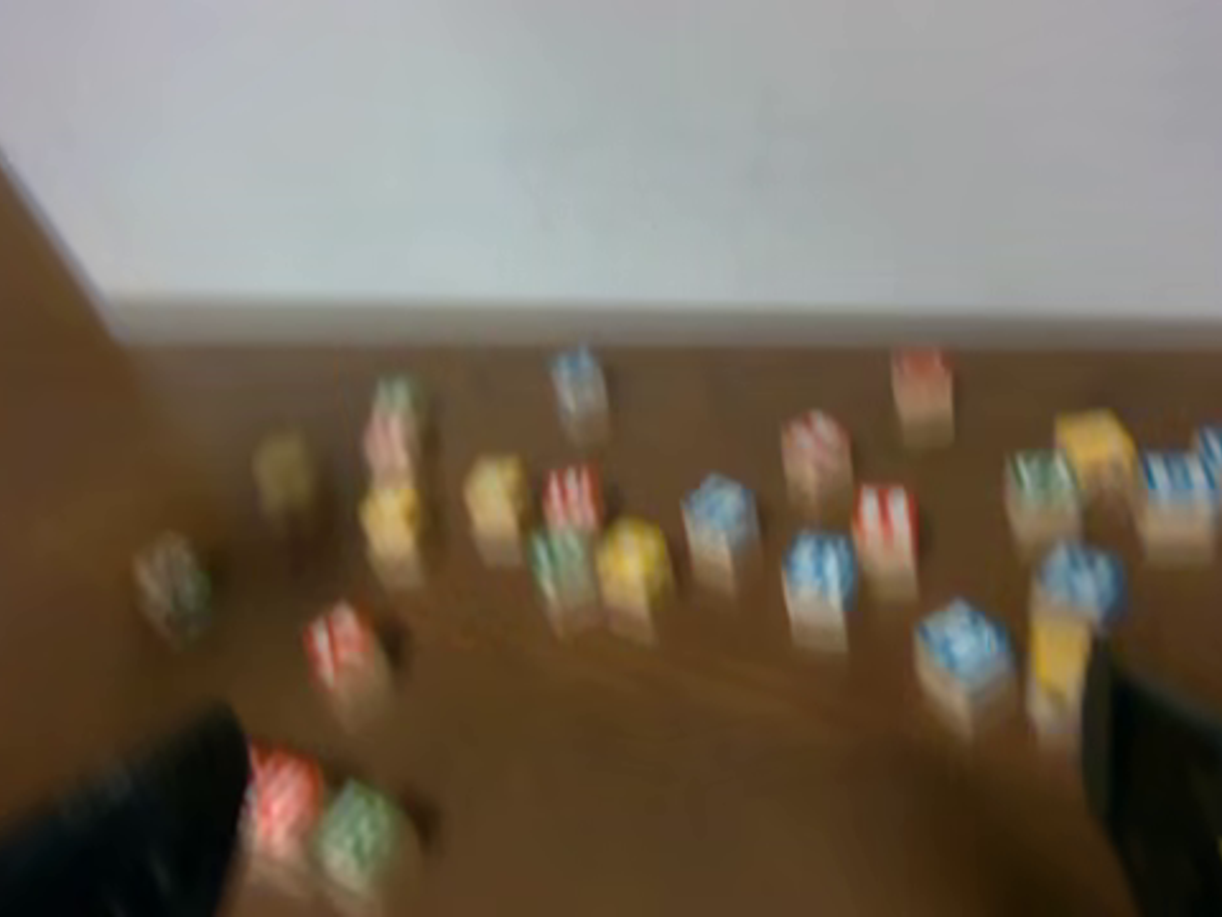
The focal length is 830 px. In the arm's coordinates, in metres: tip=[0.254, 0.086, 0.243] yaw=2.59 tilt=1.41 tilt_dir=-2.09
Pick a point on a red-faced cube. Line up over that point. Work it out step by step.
Red-faced cube: pixel (571, 497)
Where the gripper would land: below the image
Offset right in the image ≈ -0.089 m
Offset up in the image ≈ 0.330 m
Image right, in the arm's axes = (cos(yaw), sin(yaw)) = (cos(2.59), sin(2.59)) = (-0.852, 0.524)
Image up, in the arm's axes = (-sin(yaw), cos(yaw)) = (-0.524, -0.852)
Move = offset right × image right + offset up × image up = -0.089 × (-0.852, 0.524) + 0.330 × (-0.524, -0.852) = (-0.097, -0.328) m
Goal = tip + move = (0.254, 0.086) + (-0.097, -0.328) = (0.157, -0.242) m
Distance to move = √((-0.097)² + (-0.328)²) = 0.342 m
Lined up before moving (within 0.02 m)? 0.342 ≥ 0.02, so no
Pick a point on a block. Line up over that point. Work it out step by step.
Block: pixel (821, 564)
Where the gripper would land: below the image
Offset right in the image ≈ 0.042 m
Offset up in the image ≈ 0.250 m
Image right, in the arm's axes = (cos(yaw), sin(yaw)) = (cos(2.59), sin(2.59)) = (-0.852, 0.524)
Image up, in the arm's axes = (-sin(yaw), cos(yaw)) = (-0.524, -0.852)
Move = offset right × image right + offset up × image up = 0.042 × (-0.852, 0.524) + 0.250 × (-0.524, -0.852) = (-0.167, -0.191) m
Goal = tip + move = (0.254, 0.086) + (-0.167, -0.191) = (0.087, -0.105) m
Distance to move = √((-0.167)² + (-0.191)²) = 0.254 m
Lined up before moving (within 0.02 m)? 0.254 ≥ 0.02, so no
